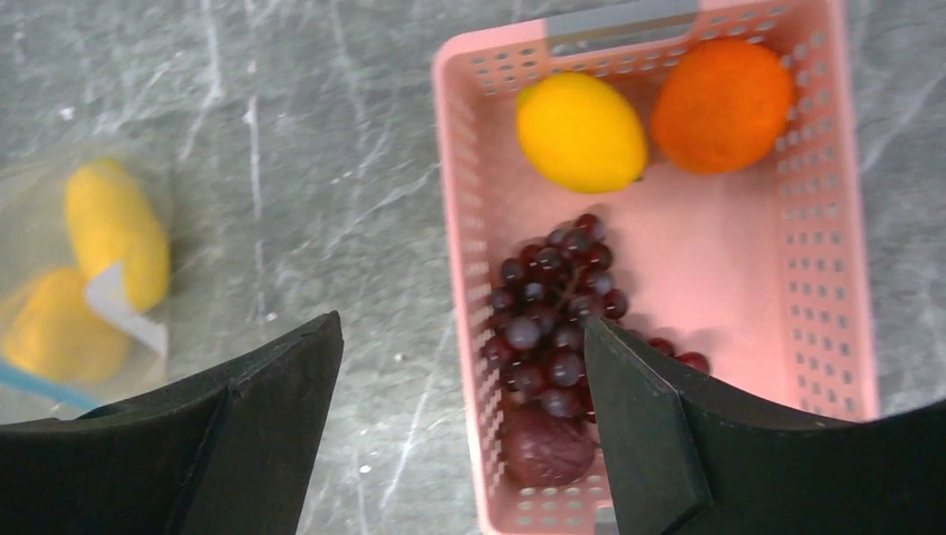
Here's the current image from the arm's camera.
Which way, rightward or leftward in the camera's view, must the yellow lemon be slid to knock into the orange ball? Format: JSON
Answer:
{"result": "rightward"}
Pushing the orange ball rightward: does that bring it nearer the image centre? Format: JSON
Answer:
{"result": "no"}
